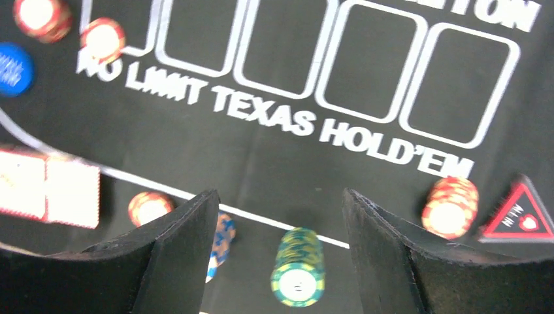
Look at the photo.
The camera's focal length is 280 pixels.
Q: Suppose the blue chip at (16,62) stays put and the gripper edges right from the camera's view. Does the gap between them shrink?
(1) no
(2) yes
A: 1
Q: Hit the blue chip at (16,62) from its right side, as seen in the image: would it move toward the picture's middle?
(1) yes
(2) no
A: 2
